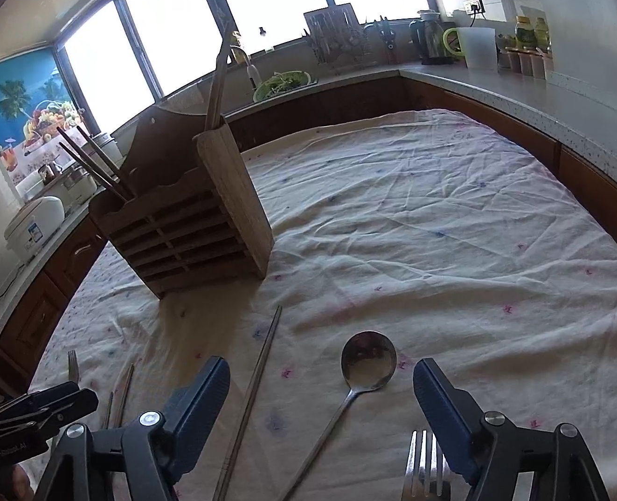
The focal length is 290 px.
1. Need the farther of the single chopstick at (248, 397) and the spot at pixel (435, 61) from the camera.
From the camera's viewpoint, the farther of the single chopstick at (248, 397) and the spot at pixel (435, 61) is the spot at pixel (435, 61).
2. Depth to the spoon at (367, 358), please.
Relative to the camera, the spoon at (367, 358) sits at a depth of 15.2 centimetres.
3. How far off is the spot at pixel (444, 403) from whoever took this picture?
In camera coordinates, the spot at pixel (444, 403) has a depth of 7.7 centimetres.
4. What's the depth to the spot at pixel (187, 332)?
The z-distance from the camera to the spot at pixel (187, 332) is 23.4 centimetres.
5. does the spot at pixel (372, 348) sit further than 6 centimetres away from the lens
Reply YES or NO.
YES.
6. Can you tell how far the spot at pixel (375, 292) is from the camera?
The distance between the lens and the spot at pixel (375, 292) is 20.2 centimetres.
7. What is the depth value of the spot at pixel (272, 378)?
From where the picture was taken, the spot at pixel (272, 378) is about 17.4 centimetres away.
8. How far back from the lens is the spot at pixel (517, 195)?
From the viewpoint of this photo, the spot at pixel (517, 195) is 23.2 centimetres away.
